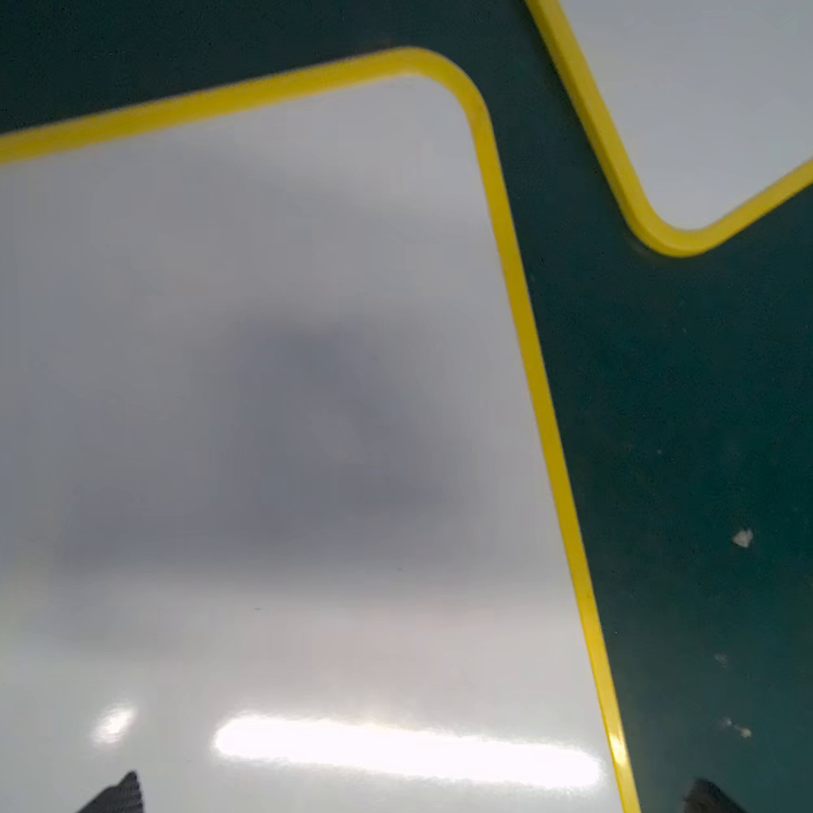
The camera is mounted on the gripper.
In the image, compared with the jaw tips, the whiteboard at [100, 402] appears higher.
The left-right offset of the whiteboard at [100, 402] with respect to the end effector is 8 centimetres to the left.
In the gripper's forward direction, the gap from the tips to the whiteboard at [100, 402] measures 8 centimetres.
